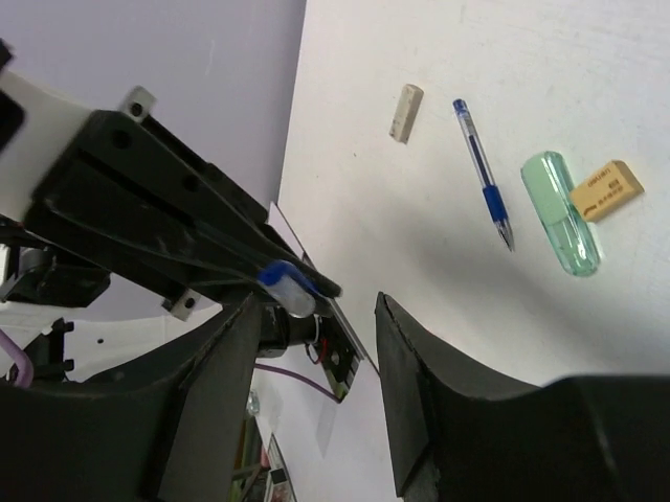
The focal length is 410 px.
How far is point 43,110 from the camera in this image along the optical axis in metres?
0.166

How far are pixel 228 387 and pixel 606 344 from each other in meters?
0.248

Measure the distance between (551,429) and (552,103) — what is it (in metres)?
0.297

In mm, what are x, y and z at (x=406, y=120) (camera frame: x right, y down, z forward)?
(71, -136, 408)

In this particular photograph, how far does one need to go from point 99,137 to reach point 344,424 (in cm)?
53.8

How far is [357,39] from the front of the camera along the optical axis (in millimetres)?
500

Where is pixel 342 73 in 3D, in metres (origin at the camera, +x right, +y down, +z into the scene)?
(0.010, -0.242, 0.539)

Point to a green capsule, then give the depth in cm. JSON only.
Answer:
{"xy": [559, 213], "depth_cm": 26.4}

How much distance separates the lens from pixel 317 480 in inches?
28.33

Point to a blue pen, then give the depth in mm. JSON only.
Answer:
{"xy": [482, 173], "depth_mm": 331}

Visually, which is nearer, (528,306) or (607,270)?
(607,270)

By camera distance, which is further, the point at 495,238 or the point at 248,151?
the point at 248,151

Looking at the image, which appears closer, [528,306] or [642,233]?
[642,233]

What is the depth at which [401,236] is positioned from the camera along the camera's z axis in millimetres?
445

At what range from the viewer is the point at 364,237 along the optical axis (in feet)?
1.693

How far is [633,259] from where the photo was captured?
0.236 meters

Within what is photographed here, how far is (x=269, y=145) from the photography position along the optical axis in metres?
0.776

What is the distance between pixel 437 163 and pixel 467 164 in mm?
40

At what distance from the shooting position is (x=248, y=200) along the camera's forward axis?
0.233 meters
